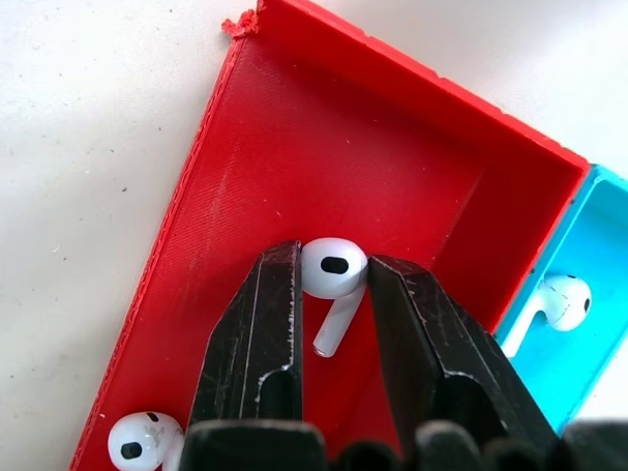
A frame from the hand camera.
Estimate how far from the lens point (116, 339) is.
10.3cm.
checking depth order, point (546, 280) or point (261, 117) nearer the camera?
Point (261, 117).
Measure point (251, 178) to point (321, 184), straight line.
1.7cm.
Point (154, 108) — depth?
9.2cm.
